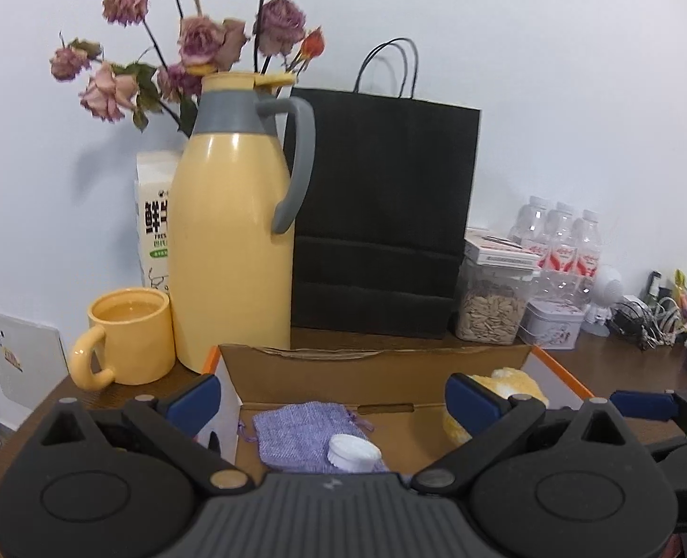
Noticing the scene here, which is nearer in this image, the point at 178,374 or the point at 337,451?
the point at 337,451

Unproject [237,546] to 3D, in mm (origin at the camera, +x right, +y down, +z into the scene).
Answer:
(-16, 40, 40)

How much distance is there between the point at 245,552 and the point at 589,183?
72.8 cm

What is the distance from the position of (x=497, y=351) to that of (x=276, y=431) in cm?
22.9

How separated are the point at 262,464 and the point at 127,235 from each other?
0.52m

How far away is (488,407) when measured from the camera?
10.4cm

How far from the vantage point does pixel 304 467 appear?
0.24 meters

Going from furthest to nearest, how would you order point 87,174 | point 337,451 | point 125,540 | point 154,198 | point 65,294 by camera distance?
point 65,294, point 87,174, point 154,198, point 337,451, point 125,540

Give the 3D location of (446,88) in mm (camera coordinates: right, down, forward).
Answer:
(168, -307, 494)

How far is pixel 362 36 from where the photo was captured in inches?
18.34

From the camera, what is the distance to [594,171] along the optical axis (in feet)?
1.73

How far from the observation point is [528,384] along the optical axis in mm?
263

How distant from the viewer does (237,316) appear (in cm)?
33.7

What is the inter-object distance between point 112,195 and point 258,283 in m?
0.43

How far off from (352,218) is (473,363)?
238 mm

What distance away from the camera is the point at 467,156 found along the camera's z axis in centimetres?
41.7

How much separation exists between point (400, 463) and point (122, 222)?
60.3 centimetres

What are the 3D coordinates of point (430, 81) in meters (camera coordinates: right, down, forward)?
(0.140, -0.317, 0.491)

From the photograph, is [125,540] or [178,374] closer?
[125,540]

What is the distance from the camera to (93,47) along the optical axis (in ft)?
1.05

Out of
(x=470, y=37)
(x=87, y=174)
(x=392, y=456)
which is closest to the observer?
(x=392, y=456)

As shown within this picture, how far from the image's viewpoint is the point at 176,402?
0.10 meters

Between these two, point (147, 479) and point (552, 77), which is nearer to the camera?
point (147, 479)
